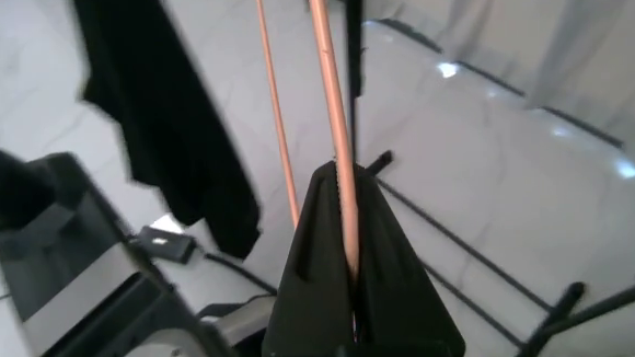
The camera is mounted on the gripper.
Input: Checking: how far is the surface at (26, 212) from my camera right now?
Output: Approx. 43.5 cm.
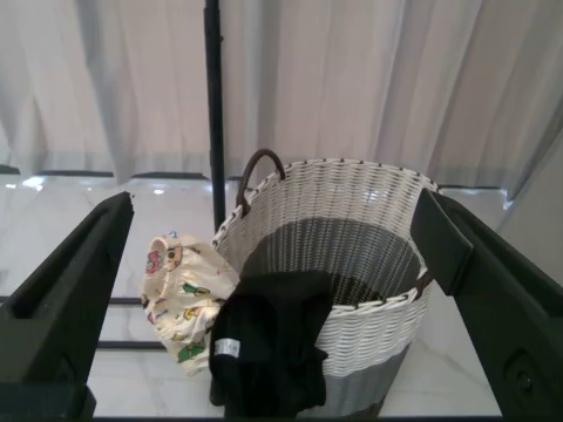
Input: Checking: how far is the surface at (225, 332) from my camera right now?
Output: Approx. 44.1 cm.
